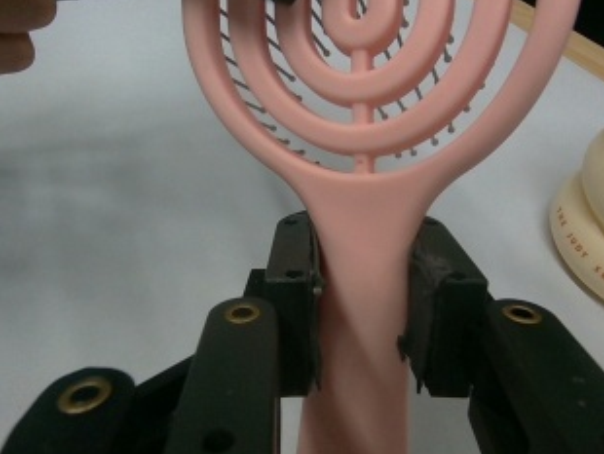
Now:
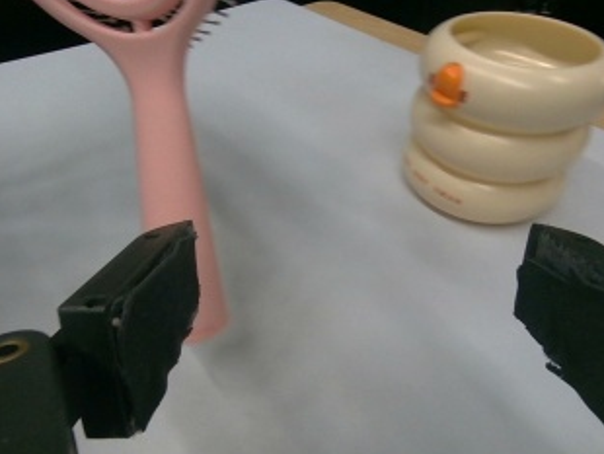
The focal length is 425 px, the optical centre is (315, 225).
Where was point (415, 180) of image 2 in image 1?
[567, 245]
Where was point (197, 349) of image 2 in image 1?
hidden
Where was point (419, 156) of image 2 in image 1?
[583, 219]
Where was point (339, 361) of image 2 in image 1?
out of view
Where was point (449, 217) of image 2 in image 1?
[598, 300]
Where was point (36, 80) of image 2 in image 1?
[144, 20]
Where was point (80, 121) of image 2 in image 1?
[183, 78]
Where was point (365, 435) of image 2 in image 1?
out of view
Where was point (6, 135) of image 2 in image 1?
[106, 80]
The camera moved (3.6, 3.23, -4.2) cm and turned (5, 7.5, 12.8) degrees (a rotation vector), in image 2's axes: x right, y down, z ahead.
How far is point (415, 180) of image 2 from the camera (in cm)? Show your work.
In image 1: (567, 245)
Lens distortion: small
With the camera's turn undone = (567, 245) rotated by (-5, -7.5, -12.8) degrees = (500, 233)
Parallax in x = 500 - 415 = 85 px
Pixels from centre = 500 - 315 = 185 px
Depth = (focal length * move right - pixels from centre * move ahead) / parallax = (425 * 3.6 - 185 * (-4.2)) / 85 = (1530 - (-777)) / 85 = 2307 / 85 = 27.1 cm
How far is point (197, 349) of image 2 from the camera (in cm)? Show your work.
In image 1: hidden, so can't triangulate
Estimated depth ~ 20.2 cm
